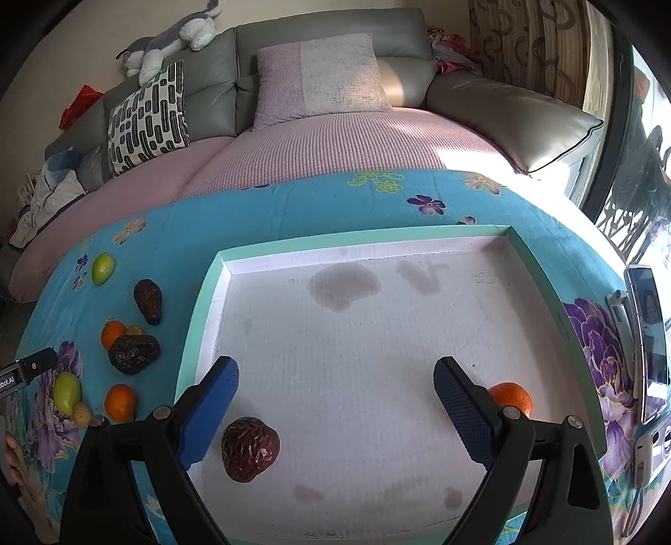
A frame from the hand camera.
depth from camera for the white tray at pixel 420,239
A rough figure will do.
22 cm
Which lies at the greater depth: the wrinkled brown date at pixel 250,449 or pixel 544,260?
pixel 544,260
How far apart are the white tray at pixel 420,239 and the wrinkled brown date at pixel 250,449 in real space, point to point? A rough figure will do.
21 cm
please estimate depth for the orange at pixel 513,397
A rough figure will do.
11 cm
Is distance camera to pixel 430,459 smaller than 5 cm? (Y/N)
N
Pixel 253,105 is further than pixel 205,408 by how much? A rough figure will do.
64 cm
Give an estimate of the distance between pixel 544,260 and the orange at pixel 513,397. A rough figure will do.
19 cm
